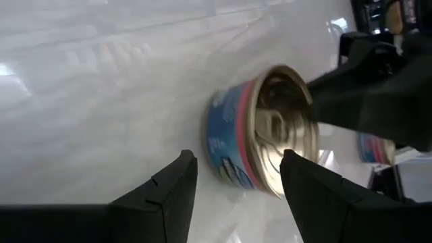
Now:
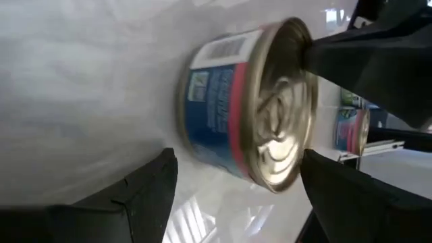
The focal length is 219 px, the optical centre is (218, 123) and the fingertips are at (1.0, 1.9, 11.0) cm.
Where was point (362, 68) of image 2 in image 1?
[358, 111]
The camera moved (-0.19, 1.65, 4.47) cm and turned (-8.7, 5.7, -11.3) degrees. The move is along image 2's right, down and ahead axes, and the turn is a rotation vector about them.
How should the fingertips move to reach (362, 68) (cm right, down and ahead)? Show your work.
In image 1: (358, 111)
Lens distortion: small
Without the rotation = (358, 111) rotated by (8.7, -5.7, 11.3) degrees = (333, 104)
Shift in y = 104 − 68 = 36 px
Pixels from centre = 104 − 123 = -19 px
Depth = (focal length × move down − pixels from centre × move ahead) / shift = (219 × 1.65 − (-19) × 4.47) / 36 = (361.35 − (-84.93)) / 36 = 446.28 / 36 = 12.4 cm
Right of the camera ≈ 8.3 cm
Down from the camera ≈ -3.2 cm
Offset = (right, down, depth) − fingertips = (8.3, -3.2, 12.4) − (1.0, 1.9, 11.0) = (7.3, -5.1, 1.4) cm
Is that point where the fingertips would close? no
